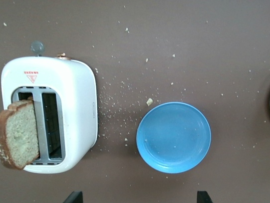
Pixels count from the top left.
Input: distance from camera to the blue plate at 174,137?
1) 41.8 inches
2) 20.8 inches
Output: 2
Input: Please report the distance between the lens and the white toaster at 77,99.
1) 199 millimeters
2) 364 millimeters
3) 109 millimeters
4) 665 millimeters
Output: 2
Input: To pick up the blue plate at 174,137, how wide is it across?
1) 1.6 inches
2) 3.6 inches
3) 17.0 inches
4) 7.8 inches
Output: 4
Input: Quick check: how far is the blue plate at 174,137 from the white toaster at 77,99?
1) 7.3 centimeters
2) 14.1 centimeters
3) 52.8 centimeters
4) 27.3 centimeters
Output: 4
